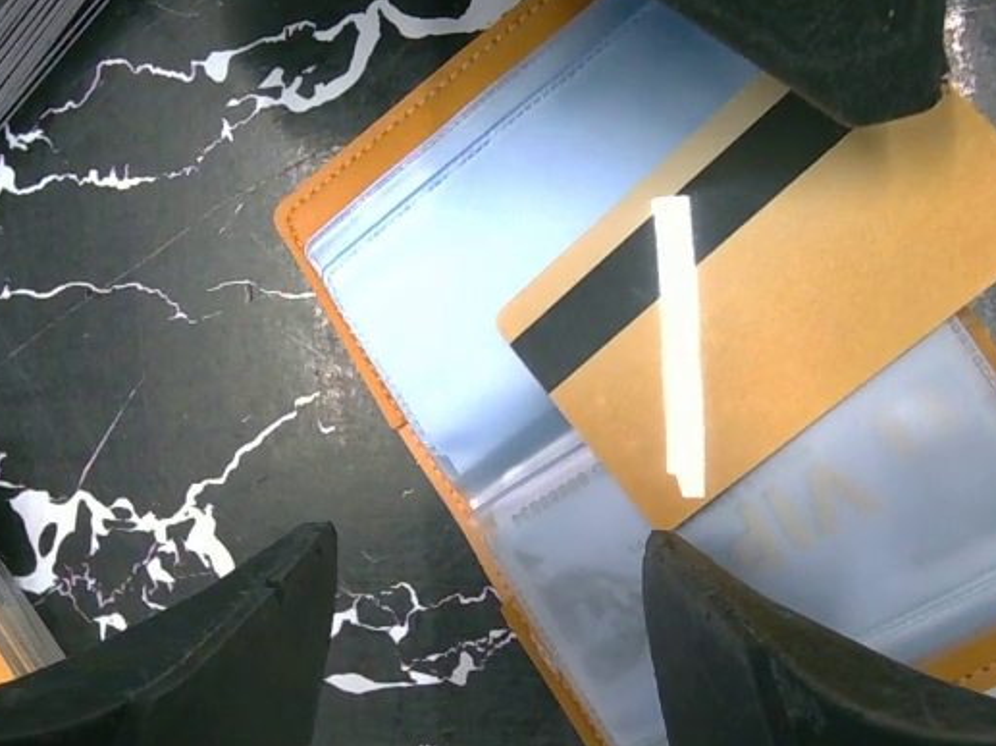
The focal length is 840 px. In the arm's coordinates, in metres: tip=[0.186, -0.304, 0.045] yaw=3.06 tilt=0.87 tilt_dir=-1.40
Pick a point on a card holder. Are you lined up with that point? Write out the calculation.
Card holder: at (917, 527)
Going straight down, the gripper lands at: (511, 533)
Offset right in the picture: about 0.073 m
Offset up in the picture: about 0.005 m
Picture right, in the arm's axes = (cos(yaw), sin(yaw)) = (cos(3.06), sin(3.06)) = (-0.997, 0.082)
Picture up, in the arm's axes = (-sin(yaw), cos(yaw)) = (-0.082, -0.997)
Move = offset right * picture right + offset up * picture up = 0.073 * (-0.997, 0.082) + 0.005 * (-0.082, -0.997) = (-0.073, 0.001) m
Goal = tip + move = (0.186, -0.304) + (-0.073, 0.001) = (0.113, -0.303) m
Distance to move = sqrt((-0.073)^2 + 0.001^2) = 0.073 m
Lined up (within 0.02 m)? 0.073 >= 0.02, so no
